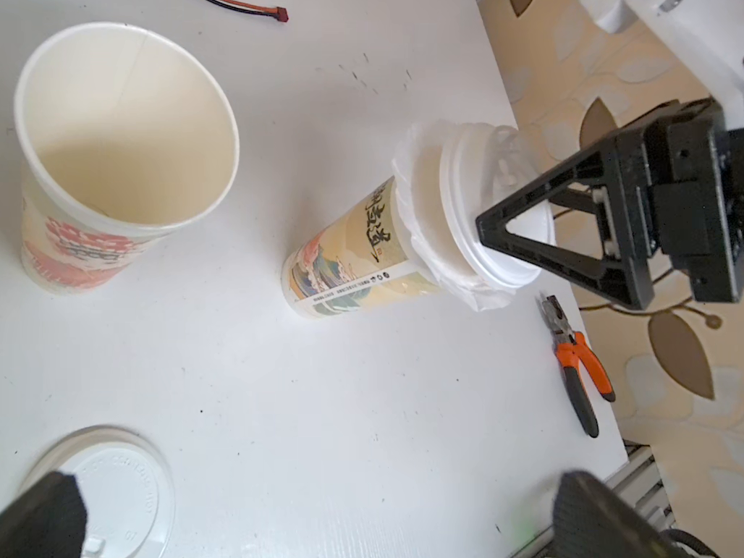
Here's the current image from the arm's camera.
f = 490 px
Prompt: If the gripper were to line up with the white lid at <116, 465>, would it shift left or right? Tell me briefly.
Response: The white lid at <116, 465>? left.

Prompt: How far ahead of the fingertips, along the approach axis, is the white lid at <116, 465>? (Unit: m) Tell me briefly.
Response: About 0.132m.

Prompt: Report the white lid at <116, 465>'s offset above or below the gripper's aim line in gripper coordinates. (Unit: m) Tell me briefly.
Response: Shift 0.161m down.

